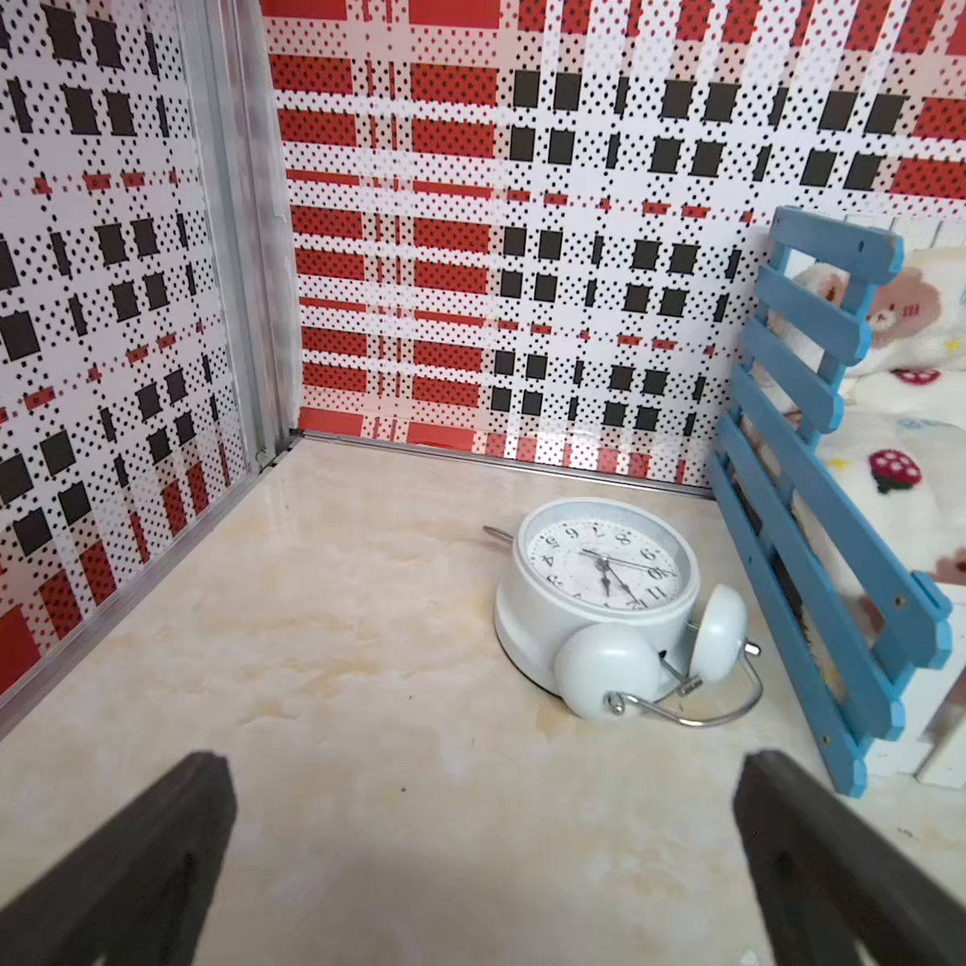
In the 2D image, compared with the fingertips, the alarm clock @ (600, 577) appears higher.
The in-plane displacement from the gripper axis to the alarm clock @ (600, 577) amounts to 6.7 cm to the right and 9.2 cm down.
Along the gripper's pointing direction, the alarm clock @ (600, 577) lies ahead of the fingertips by 18.1 cm.
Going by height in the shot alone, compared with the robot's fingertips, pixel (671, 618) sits higher.
